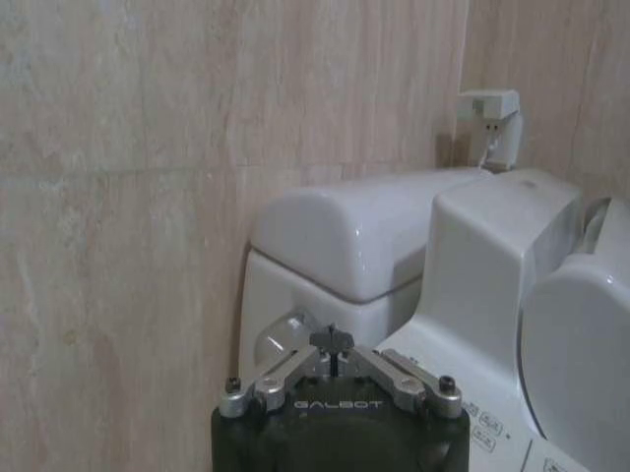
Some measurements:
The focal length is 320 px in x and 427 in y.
Which is nearer to the camera, would you say: the surface at (264,320) or the tank at (354,241)? Answer: The tank at (354,241)
Which is the more faraway one, the surface at (345,209) or the surface at (555,346)? Answer: The surface at (345,209)
depth from camera for the surface at (547,315) Answer: 19.3 cm
What is the distance between the camera and the surface at (403,348)? Answer: 22.4 cm
Estimate the distance between the camera and the surface at (247,53). Answer: 35.1 cm
